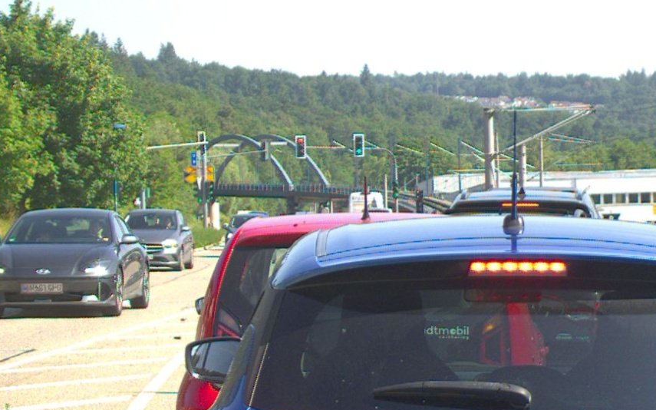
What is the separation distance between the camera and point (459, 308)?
5607mm

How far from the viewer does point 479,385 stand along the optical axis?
18.4 feet

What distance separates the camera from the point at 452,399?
6.77 meters

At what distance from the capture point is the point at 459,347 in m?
5.59

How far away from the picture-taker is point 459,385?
5.61 metres

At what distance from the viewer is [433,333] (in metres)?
6.74

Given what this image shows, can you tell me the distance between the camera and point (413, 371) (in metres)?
6.85

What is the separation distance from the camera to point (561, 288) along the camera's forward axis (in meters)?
5.81

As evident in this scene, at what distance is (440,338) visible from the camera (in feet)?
19.8
